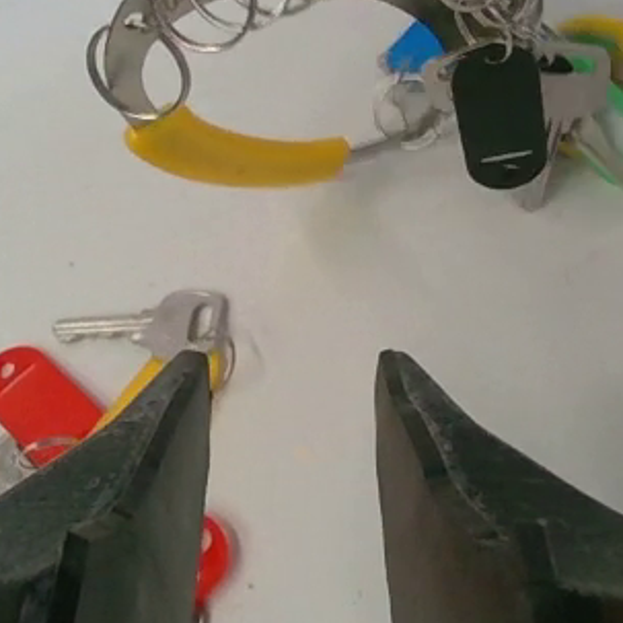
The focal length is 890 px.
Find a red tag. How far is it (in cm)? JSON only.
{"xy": [35, 399], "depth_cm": 25.1}
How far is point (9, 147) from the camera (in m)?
0.313
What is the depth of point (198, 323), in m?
0.258
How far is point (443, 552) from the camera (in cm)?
8.1
